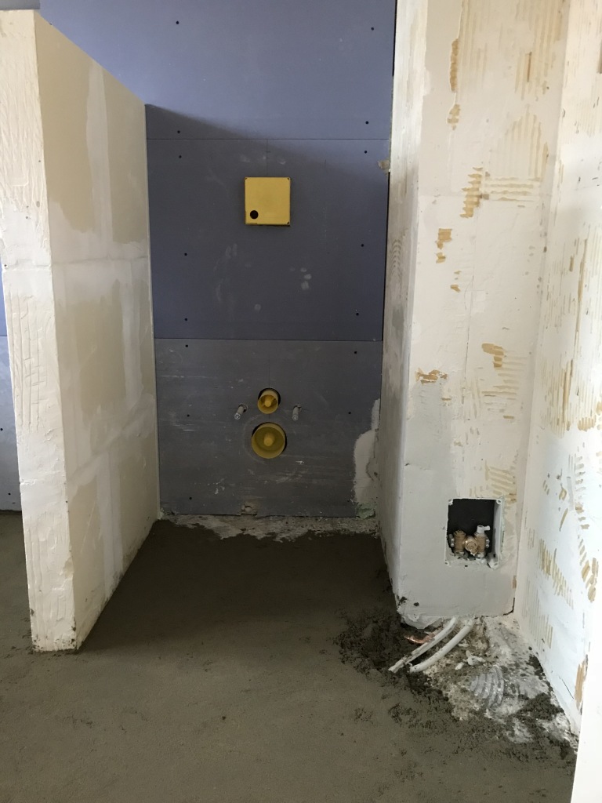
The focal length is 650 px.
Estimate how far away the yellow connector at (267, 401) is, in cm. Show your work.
Endpoints: (268, 388), (268, 414)
True size ≈ 8.3 cm
Apparent size = 414 - 388 = 26 px
Distance = focal length · true size / apparent size = 650 · 8.3 / 26 = 207.5 cm
